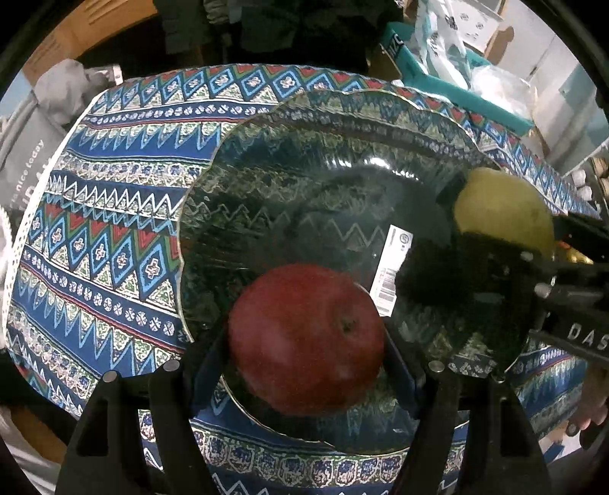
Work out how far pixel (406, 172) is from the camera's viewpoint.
The photo places pixel (406, 172) at a depth of 6.8 inches.

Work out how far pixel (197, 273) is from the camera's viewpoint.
The photo places pixel (197, 273) at a depth of 5.8 inches.

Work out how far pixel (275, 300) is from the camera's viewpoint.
The photo places pixel (275, 300) at a depth of 3.3 inches.

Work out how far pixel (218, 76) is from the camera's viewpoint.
The photo places pixel (218, 76) at a depth of 7.5 inches.

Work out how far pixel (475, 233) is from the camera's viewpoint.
The photo places pixel (475, 233) at a depth of 3.9 inches.

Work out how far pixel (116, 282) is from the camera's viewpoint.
The photo places pixel (116, 282) at a depth of 5.9 inches.

